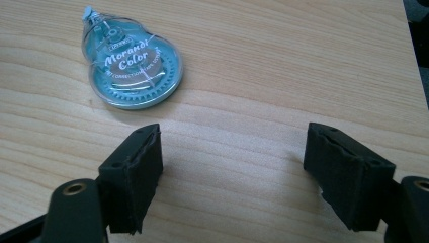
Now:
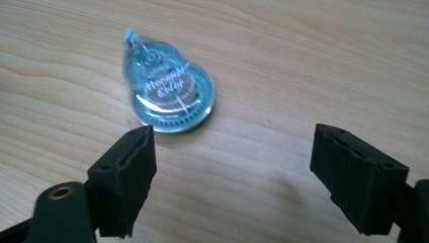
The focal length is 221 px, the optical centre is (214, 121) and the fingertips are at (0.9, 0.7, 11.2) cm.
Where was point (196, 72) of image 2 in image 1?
[162, 45]
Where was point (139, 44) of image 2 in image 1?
[99, 20]
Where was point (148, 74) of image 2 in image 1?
[109, 48]
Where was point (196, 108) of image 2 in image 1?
[163, 82]
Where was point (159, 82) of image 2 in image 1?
[121, 55]
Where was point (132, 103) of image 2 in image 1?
[93, 81]
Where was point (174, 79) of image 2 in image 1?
[137, 51]
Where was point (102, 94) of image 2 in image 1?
[61, 76]
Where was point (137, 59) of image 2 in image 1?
[97, 36]
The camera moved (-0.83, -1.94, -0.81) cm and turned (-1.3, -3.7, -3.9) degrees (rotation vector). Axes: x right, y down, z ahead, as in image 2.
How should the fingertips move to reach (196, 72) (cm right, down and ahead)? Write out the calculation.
Match in image 1: (162, 45)
Lens distortion: small
Corrected for the turn = (162, 45) rotated by (1.3, 3.7, 3.9) degrees = (182, 37)
Disparity in y = 37 - 72 = -35 px
Pixels from centre = 37 - 121 = -84 px
Depth = (focal length * move down - pixels from centre * move ahead) / disparity = (221 * (-1.94) - (-84) * (-0.81)) / (-35) = (-428.74 - 68.04) / (-35) = -496.78 / (-35) = 14.2 cm
Right of the camera = (x - centre x) * depth / focal length = (196 - 214) * 14.2 / 221 = -1.2 cm
Down from the camera = (y - centre y) * depth / focal length = (72 - 121) * 14.2 / 221 = -3.1 cm
Offset = (right, down, depth) - fingertips = (-1.2, -3.1, 14.2) - (0.9, 0.7, 11.2) = (-2.1, -3.8, 3.0) cm
Between the fingers? no
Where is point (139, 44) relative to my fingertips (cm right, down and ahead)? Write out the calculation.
Match in image 1: (99, 20)
Lens distortion: small
Corrected for the turn = (99, 20) rotated by (1.3, 3.7, 3.9) degrees = (122, 10)
Disparity in y = 10 - 44 = -34 px
Pixels from centre = 10 - 121 = -111 px
Depth = (focal length * move down - pixels from centre * move ahead) / disparity = (221 * (-1.94) - (-111) * (-0.81)) / (-34) = (-428.74 - 89.91) / (-34) = -518.65 / (-34) = 15.3 cm
Right of the camera = (x - centre x) * depth / focal length = (139 - 214) * 15.3 / 221 = -5.2 cm
Down from the camera = (y - centre y) * depth / focal length = (44 - 121) * 15.3 / 221 = -5.3 cm
Offset = (right, down, depth) - fingertips = (-5.2, -5.3, 15.3) - (0.9, 0.7, 11.2) = (-6.1, -6.0, 4.1) cm
Between the fingers? no
